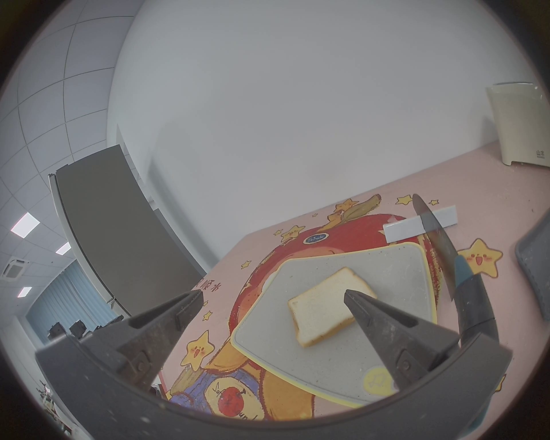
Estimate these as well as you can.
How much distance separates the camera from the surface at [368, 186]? Somewhere near 0.385 metres.
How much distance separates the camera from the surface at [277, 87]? Somewhere near 0.351 metres.
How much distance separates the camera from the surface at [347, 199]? Somewhere near 0.426 metres.
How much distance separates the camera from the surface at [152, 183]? Somewhere near 1.003 metres.
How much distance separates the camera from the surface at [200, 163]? Somewhere near 0.645 metres.
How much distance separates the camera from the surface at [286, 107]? Somewhere near 0.375 metres.
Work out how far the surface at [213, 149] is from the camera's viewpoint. 0.568 metres from the camera.
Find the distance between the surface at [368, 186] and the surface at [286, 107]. About 0.336 metres, straight-line.
